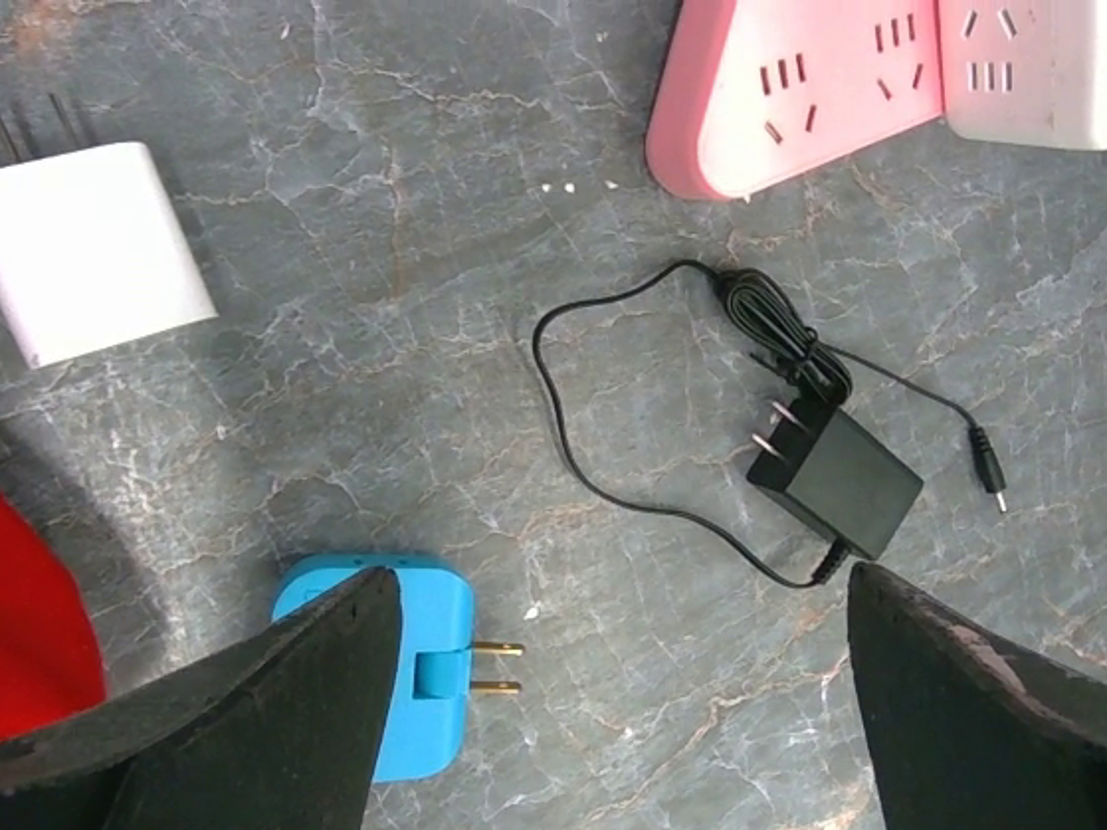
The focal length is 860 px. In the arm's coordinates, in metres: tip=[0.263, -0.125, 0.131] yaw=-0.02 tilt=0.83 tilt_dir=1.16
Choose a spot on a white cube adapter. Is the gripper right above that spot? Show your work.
White cube adapter: at (66, 216)
Spot straight below the gripper: (471, 490)
Error right in the picture: about -0.094 m
Error up in the picture: about 0.072 m
Picture right, in the arm's axes = (cos(yaw), sin(yaw)) = (cos(-0.02), sin(-0.02)) = (1.000, -0.020)
Picture up, in the arm's axes = (-sin(yaw), cos(yaw)) = (0.020, 1.000)
Move = error right * picture right + error up * picture up = -0.094 * (1.000, -0.020) + 0.072 * (0.020, 1.000) = (-0.093, 0.074) m
New position = tip + move = (0.263, -0.125) + (-0.093, 0.074) = (0.170, -0.051) m
Distance to move = sqrt((-0.093)^2 + 0.074^2) = 0.119 m
Lined up (within 0.02 m)? 0.119 >= 0.02, so no
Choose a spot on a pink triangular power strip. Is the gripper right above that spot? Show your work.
Pink triangular power strip: at (801, 78)
Spot straight below the gripper: (471, 490)
Error right in the picture: about 0.091 m
Error up in the picture: about 0.119 m
Picture right, in the arm's axes = (cos(yaw), sin(yaw)) = (cos(-0.02), sin(-0.02)) = (1.000, -0.020)
Picture up, in the arm's axes = (-sin(yaw), cos(yaw)) = (0.020, 1.000)
Move = error right * picture right + error up * picture up = 0.091 * (1.000, -0.020) + 0.119 * (0.020, 1.000) = (0.093, 0.117) m
New position = tip + move = (0.263, -0.125) + (0.093, 0.117) = (0.356, -0.008) m
Distance to move = sqrt(0.093^2 + 0.117^2) = 0.149 m
Lined up (within 0.02 m)? 0.149 >= 0.02, so no
